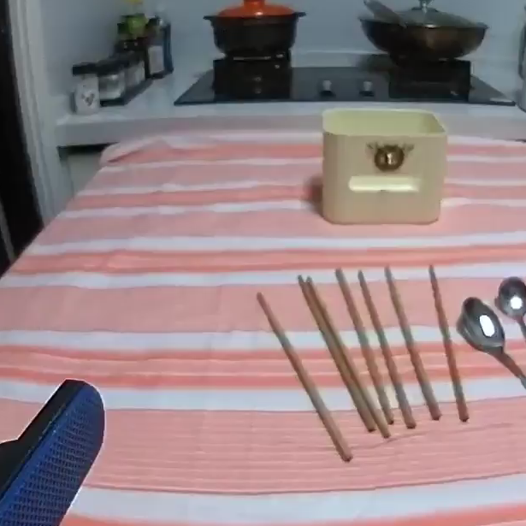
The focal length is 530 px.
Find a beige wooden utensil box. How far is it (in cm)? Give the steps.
Location: (380, 158)
Endpoints: (323, 165), (445, 165)
Size in pixels = 445 - 323 = 122 px
Physical size: about 15.7 cm
Distance = focal length * physical size / size in pixels = 530 * 15.7 / 122 = 68.2 cm
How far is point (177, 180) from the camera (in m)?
0.841
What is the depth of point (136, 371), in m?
0.440
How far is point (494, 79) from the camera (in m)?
1.365
